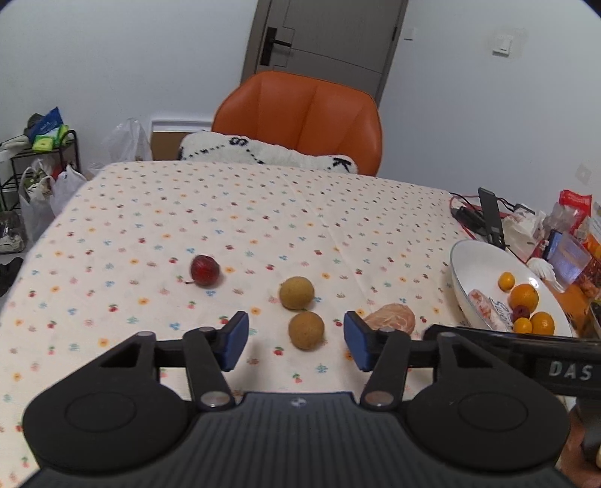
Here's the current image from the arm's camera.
Operator: How wide do my fingers need to spread to hold the dark red fruit, in cm?
Robot: 2.5 centimeters
Operator: Between the table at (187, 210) and the peeled pomelo segment, which is at greater depth?
A) the peeled pomelo segment B) the table
Robot: B
Operator: how far away is the dark red fruit from the camera in this shot
A) 61.5 centimeters B) 35.8 centimeters C) 20.9 centimeters D) 12.1 centimeters
Robot: C
